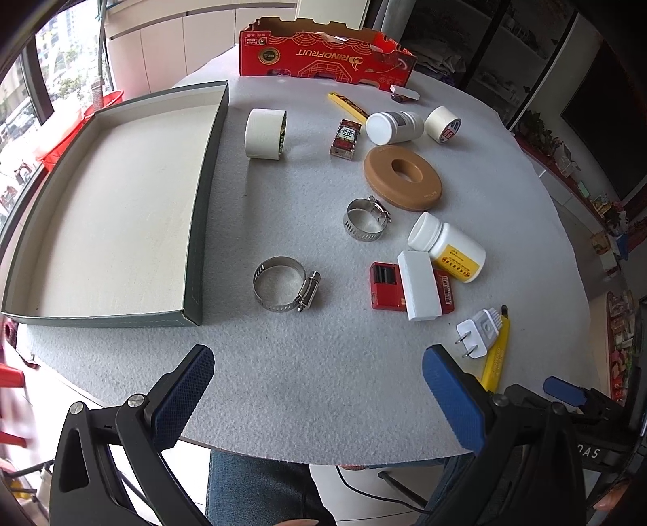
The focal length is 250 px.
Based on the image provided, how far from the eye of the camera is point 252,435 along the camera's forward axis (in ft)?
0.405

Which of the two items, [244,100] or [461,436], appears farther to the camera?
[244,100]

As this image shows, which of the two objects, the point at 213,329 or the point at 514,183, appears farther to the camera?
the point at 514,183

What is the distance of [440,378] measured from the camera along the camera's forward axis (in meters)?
0.086

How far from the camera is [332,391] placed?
0.470 ft

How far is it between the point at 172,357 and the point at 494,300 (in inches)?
10.63

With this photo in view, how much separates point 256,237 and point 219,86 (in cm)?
22.5

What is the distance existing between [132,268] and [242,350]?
10.6 centimetres

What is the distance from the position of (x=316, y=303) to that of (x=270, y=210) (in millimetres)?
84

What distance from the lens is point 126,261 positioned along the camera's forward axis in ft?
0.488

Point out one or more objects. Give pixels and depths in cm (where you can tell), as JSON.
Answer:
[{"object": "white tape roll", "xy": [265, 134], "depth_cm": 17.9}, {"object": "hose clamp", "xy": [283, 285], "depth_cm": 16.7}, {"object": "plug", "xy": [477, 330], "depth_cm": 15.6}, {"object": "shallow green tray", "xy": [210, 170], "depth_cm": 18.7}, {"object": "tan ring", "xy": [402, 178]}, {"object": "small tape roll", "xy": [443, 124], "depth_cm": 25.2}]

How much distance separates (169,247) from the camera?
16.1cm

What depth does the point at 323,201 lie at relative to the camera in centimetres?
20.4

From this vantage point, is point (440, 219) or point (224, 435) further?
point (440, 219)

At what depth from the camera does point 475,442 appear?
5.4 cm

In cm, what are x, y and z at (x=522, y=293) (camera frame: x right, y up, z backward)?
(22.6, -2.0, -20.5)

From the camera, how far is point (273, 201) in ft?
0.642

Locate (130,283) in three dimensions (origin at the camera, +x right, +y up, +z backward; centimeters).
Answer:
(-13.7, -0.6, -14.4)
